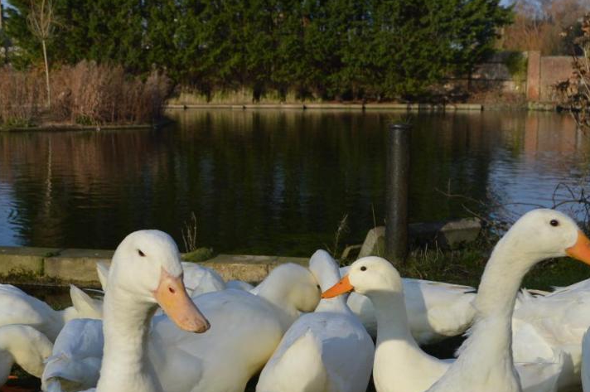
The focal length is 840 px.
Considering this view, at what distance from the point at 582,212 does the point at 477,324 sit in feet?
25.8

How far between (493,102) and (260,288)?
4085 centimetres

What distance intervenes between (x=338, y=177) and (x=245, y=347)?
12.2 m

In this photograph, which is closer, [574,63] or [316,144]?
[574,63]

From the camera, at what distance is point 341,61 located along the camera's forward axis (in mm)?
42726

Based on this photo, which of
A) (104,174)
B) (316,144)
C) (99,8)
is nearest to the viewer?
(104,174)

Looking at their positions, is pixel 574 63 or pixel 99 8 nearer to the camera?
pixel 574 63

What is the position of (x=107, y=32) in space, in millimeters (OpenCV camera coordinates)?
(-9337, -8103, 41681)

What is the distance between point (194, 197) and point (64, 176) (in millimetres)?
3630

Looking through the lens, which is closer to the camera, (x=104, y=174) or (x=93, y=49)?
(x=104, y=174)

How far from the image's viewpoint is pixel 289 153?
2085 centimetres

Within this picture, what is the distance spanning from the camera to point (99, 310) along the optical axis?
5.00m

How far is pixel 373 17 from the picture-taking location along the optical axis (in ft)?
139

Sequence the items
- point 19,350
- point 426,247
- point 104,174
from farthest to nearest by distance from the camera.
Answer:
point 104,174
point 426,247
point 19,350

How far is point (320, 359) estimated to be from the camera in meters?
3.83

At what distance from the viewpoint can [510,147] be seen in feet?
73.9

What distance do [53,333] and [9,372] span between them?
0.63 m

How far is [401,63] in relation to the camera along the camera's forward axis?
4172 cm

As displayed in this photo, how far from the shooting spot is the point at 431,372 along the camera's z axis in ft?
12.3

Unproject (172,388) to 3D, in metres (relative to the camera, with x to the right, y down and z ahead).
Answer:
(-0.59, 0.93, 3.97)

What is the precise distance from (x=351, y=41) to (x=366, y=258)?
38.6 m

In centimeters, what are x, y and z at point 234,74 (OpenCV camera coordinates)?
(-317, -636, 4428)

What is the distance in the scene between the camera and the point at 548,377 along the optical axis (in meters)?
3.64
